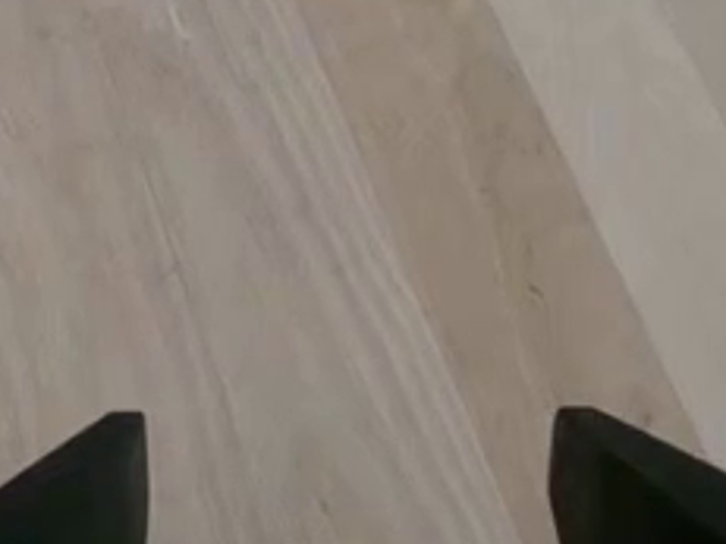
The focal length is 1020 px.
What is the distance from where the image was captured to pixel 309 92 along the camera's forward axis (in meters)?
0.219

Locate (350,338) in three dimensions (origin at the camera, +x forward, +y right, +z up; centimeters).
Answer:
(20.1, -0.3, -1.3)

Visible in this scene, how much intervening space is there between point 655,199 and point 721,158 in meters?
0.023

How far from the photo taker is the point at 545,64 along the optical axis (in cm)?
24.1

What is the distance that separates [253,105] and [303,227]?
29 millimetres

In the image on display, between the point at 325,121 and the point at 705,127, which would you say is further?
the point at 705,127

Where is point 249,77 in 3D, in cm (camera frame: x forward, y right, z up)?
(21.6, -2.5, 4.2)

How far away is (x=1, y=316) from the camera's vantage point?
0.591 ft

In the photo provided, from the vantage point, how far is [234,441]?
186 mm

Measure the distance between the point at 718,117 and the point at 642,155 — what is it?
0.025 m

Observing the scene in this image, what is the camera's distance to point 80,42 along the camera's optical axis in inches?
8.09

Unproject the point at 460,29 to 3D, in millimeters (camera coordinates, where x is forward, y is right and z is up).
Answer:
(238, 22, 56)

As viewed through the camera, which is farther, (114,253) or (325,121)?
(325,121)

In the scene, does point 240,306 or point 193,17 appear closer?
point 240,306

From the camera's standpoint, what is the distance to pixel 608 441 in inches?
3.82

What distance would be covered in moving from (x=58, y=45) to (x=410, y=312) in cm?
9.1

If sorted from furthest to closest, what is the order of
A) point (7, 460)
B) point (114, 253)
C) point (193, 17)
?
point (193, 17), point (114, 253), point (7, 460)

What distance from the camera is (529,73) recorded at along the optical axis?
0.784 feet

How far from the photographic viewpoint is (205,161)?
20.5cm

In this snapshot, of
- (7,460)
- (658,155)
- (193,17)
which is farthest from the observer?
(658,155)

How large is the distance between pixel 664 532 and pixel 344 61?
158mm

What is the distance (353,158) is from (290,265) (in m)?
0.029

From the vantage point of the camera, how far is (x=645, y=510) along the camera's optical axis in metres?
0.087
